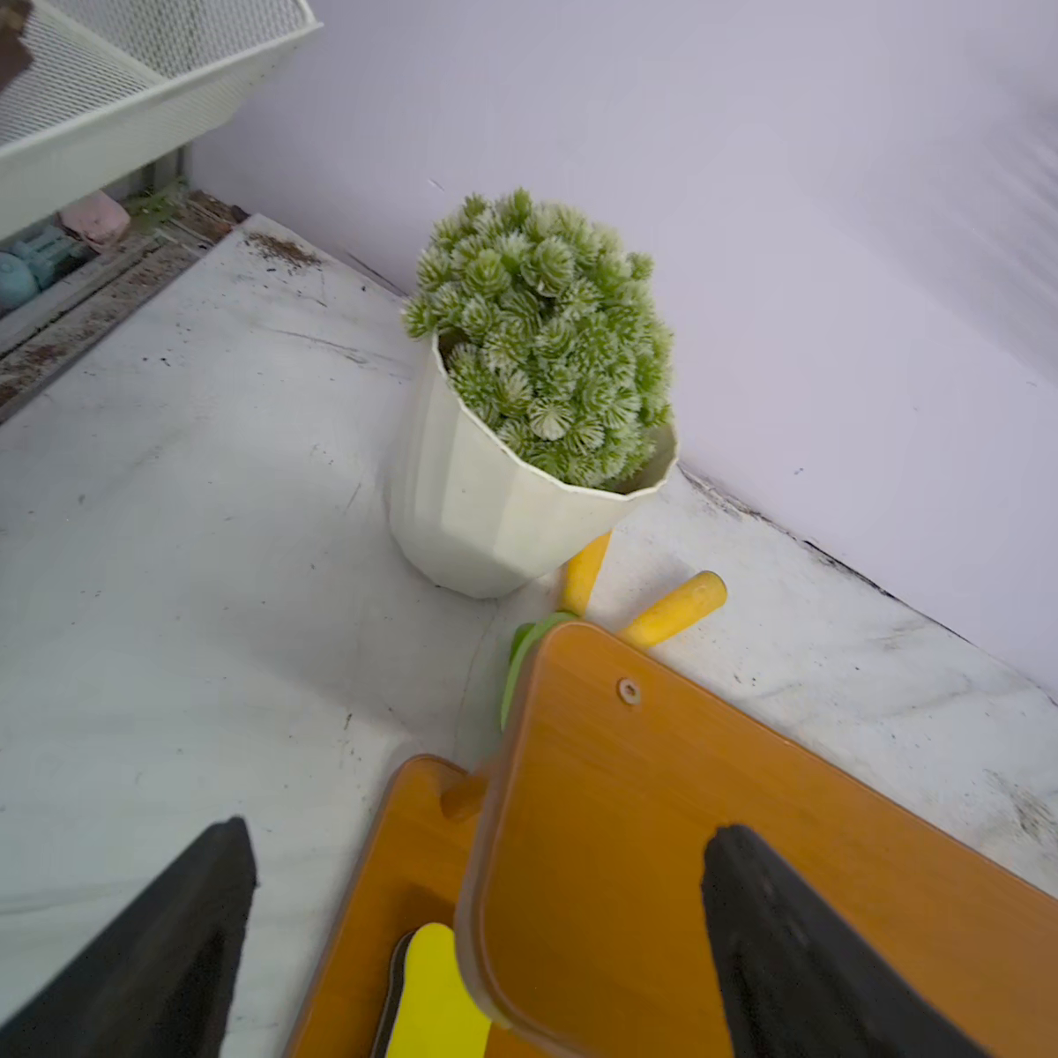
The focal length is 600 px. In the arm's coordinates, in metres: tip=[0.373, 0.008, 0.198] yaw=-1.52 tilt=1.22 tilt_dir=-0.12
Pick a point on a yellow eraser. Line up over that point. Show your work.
Yellow eraser: pixel (433, 997)
Where the gripper would land: (273, 979)
Error right in the image ≈ 0.052 m
Error up in the image ≈ -0.005 m
Image right, in the arm's axes = (cos(yaw), sin(yaw)) = (cos(-1.52), sin(-1.52)) = (0.051, -0.999)
Image up, in the arm's axes = (-sin(yaw), cos(yaw)) = (0.999, 0.051)
Move = error right × image right + error up × image up = 0.052 × (0.051, -0.999) + (-0.005) × (0.999, 0.051) = (-0.002, -0.052) m
New position = tip + move = (0.373, 0.008) + (-0.002, -0.052) = (0.371, -0.044) m
Length of the move = √((-0.002)² + (-0.052)²) = 0.052 m
Lined up to begin with (within 0.02 m)? 0.052 ≥ 0.02, so no
